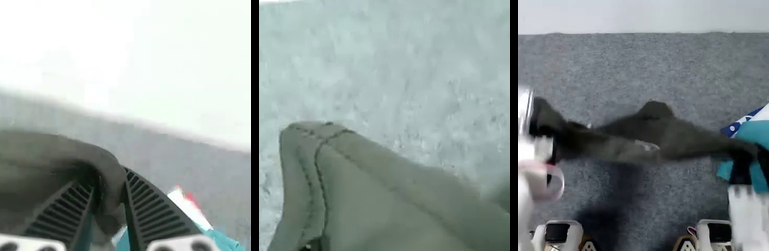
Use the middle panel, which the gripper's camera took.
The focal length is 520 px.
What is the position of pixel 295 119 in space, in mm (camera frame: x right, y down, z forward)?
(-78, -5, 448)

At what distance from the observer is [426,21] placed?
495 mm

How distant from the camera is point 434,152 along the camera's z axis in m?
0.410

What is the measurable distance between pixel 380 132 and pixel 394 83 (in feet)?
0.174

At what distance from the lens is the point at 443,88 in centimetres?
44.7

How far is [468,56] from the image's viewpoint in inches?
18.25

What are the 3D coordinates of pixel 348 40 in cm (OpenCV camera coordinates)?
(-3.4, -7.9, 49.4)

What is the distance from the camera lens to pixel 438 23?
49.2 centimetres

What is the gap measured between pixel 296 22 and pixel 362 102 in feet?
0.419

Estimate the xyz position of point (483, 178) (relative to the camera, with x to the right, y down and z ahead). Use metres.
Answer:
(0.074, 0.040, 0.392)

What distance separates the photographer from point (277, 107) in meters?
0.458

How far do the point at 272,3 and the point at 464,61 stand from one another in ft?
0.700

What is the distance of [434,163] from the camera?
0.405 meters

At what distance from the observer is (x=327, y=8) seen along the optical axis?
525 millimetres

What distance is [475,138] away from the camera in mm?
414
